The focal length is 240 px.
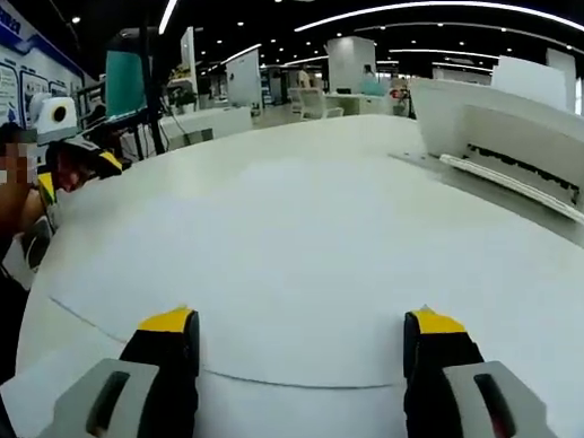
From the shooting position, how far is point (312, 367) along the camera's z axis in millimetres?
102

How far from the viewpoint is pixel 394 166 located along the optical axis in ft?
1.12

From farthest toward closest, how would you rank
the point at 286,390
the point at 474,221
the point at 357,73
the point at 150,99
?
the point at 357,73, the point at 150,99, the point at 474,221, the point at 286,390

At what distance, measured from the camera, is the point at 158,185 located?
1.132 feet

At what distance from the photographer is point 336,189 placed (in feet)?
0.92

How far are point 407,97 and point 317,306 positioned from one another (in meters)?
4.09

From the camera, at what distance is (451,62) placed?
3.66 metres

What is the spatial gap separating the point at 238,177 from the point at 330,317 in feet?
0.86

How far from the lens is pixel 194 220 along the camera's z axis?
0.24 m

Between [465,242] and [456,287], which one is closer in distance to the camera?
[456,287]

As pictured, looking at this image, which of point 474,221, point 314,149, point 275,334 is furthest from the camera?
point 314,149

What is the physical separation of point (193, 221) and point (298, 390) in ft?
0.64

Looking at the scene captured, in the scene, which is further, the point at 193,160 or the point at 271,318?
the point at 193,160

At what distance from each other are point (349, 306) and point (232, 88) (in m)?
3.13

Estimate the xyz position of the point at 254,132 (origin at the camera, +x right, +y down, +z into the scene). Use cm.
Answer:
(-11.2, -25.4, 66.4)

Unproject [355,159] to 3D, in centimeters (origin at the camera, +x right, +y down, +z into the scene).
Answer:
(10.5, -9.8, 37.7)

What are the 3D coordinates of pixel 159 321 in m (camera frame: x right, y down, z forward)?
(-0.058, 0.045, 0.085)

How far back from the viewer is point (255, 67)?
2090 mm

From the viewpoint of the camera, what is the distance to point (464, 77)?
3.65 m

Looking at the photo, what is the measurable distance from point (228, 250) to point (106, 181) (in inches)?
17.99

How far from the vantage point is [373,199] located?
251 millimetres

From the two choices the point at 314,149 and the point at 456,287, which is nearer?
the point at 456,287

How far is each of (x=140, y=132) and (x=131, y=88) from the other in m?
0.95
